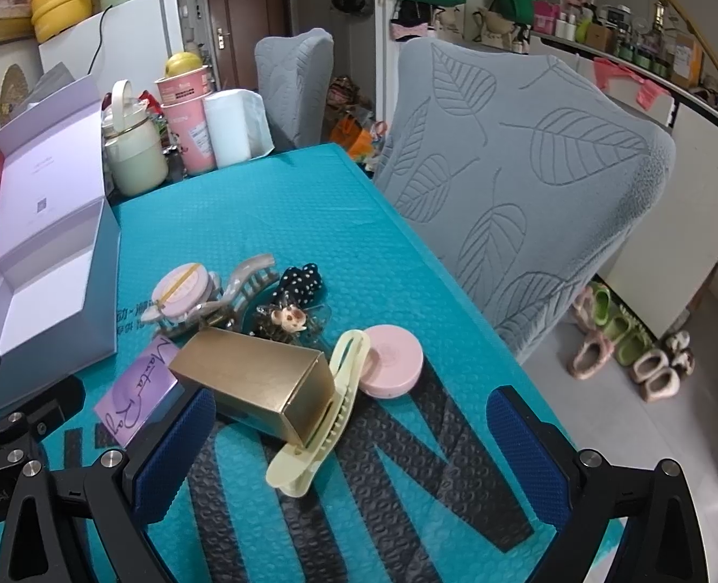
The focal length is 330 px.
Input: Please tell me the depth of the surface at <479, 112> as seen from the camera.
Output: Roughly 35.2 cm from the viewpoint.
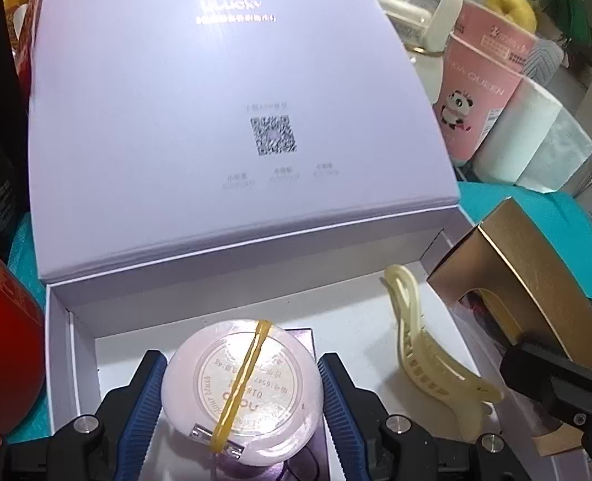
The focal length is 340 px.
Input: Please tell me the depth of the surface at <22, 385> as seen from the camera.
Output: Roughly 10.9 cm from the viewpoint.
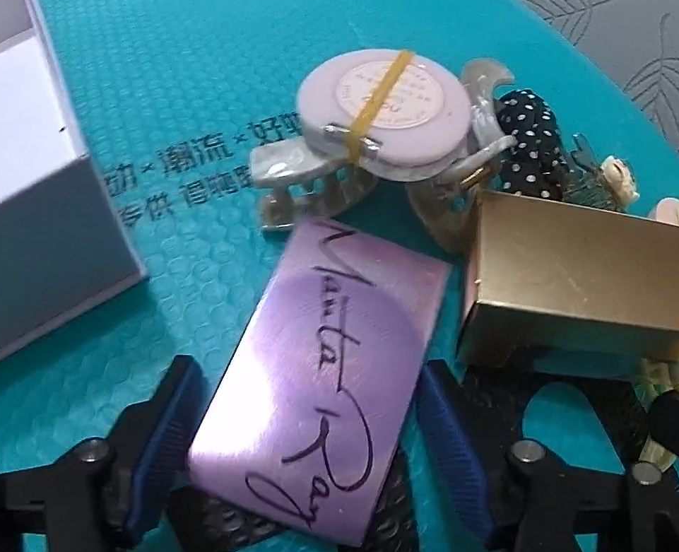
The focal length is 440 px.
Input: Please tell me the depth of the surface at <189, 42> as seen from the camera.
Output: Roughly 19.8 cm from the viewpoint.
